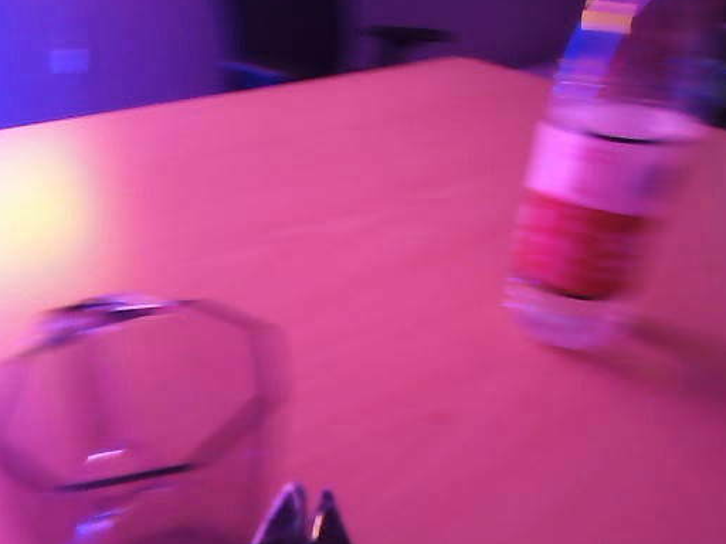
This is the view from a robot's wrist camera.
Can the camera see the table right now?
yep
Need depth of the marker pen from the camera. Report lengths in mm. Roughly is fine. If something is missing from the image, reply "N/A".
N/A
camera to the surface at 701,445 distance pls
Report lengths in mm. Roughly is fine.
312 millimetres
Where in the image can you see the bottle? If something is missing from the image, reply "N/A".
601,186
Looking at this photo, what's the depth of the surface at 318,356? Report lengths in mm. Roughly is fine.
365 millimetres
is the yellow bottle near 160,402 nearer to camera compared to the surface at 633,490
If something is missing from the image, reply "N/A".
N/A
